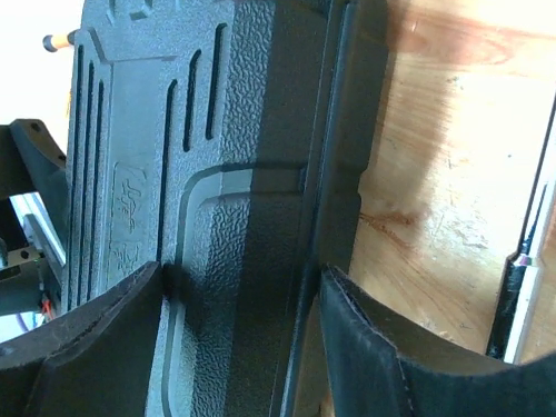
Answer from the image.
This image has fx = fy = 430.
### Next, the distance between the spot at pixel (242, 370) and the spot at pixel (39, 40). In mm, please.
484 mm.

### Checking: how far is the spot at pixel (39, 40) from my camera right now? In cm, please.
46.9 cm.

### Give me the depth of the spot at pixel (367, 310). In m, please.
0.101 m.

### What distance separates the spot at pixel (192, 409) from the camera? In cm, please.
13.3 cm.

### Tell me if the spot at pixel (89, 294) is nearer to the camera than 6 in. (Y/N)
N.

